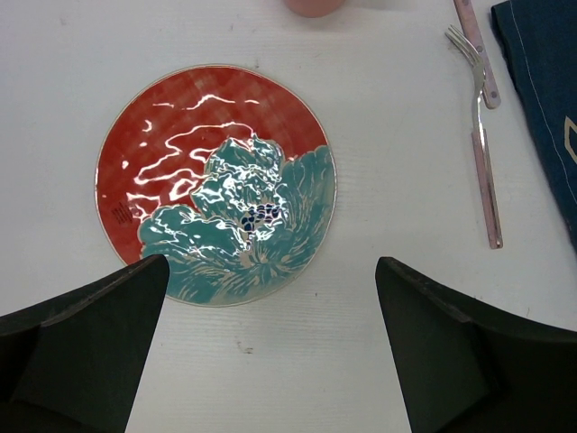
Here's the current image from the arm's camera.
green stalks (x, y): Not in this picture
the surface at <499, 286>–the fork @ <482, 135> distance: 0.15 m
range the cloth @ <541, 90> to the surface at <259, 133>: 0.27 m
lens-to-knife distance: 0.33 m
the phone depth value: Not in this picture
